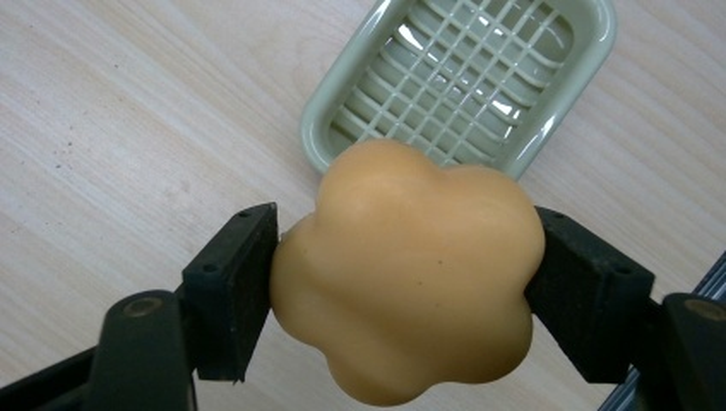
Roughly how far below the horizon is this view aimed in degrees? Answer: 87
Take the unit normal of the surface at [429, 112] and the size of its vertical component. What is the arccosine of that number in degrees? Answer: 5
